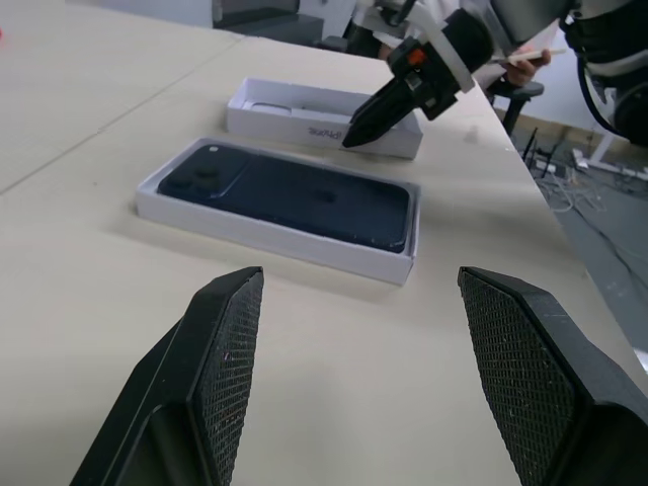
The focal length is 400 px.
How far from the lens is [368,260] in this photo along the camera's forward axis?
0.725 feet

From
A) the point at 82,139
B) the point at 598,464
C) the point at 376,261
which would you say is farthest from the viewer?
the point at 82,139

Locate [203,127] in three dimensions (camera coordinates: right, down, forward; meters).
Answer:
(-0.113, -0.109, 0.365)

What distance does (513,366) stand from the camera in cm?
7.5

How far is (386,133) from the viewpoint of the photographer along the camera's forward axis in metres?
0.347

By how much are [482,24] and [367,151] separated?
134mm

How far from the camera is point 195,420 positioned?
0.059 m

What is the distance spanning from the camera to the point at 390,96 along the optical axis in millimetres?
317

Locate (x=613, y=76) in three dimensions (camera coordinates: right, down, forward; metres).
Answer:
(0.217, -0.128, 0.298)

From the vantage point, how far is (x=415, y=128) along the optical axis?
1.179 ft

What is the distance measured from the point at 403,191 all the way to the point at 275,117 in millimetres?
143

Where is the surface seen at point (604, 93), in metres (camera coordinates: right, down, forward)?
(0.221, -0.120, 0.312)

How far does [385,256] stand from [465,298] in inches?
4.48

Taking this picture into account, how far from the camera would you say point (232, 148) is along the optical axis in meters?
0.282

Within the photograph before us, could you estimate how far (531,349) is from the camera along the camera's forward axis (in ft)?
0.227

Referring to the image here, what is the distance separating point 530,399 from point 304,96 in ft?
1.264

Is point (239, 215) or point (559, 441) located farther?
point (239, 215)

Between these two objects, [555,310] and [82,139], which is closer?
[555,310]

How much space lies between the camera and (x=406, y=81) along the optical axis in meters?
0.306

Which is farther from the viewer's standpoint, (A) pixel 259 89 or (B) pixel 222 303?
(A) pixel 259 89

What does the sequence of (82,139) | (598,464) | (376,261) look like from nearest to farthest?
1. (598,464)
2. (376,261)
3. (82,139)

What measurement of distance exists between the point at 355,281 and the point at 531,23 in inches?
8.63

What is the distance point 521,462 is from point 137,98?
17.02 inches
